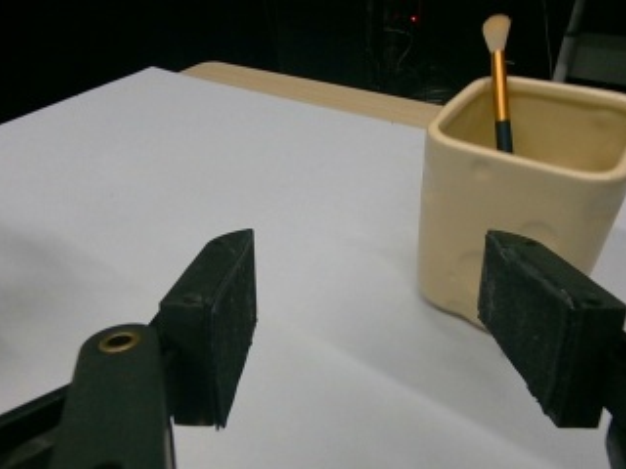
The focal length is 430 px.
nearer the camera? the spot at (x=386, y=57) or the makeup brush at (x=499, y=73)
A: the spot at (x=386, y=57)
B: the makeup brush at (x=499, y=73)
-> B: the makeup brush at (x=499, y=73)
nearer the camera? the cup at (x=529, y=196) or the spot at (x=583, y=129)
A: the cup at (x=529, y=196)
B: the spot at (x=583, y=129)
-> A: the cup at (x=529, y=196)
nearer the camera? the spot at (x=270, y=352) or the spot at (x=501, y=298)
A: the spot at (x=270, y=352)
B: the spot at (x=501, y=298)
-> B: the spot at (x=501, y=298)
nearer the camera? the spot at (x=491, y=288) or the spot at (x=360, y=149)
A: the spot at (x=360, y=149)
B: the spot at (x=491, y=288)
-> B: the spot at (x=491, y=288)
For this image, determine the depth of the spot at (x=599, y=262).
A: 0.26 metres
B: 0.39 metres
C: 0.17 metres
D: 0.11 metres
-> A: 0.26 metres
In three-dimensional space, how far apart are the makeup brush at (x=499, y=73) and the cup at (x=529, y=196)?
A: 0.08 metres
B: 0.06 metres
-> A: 0.08 metres
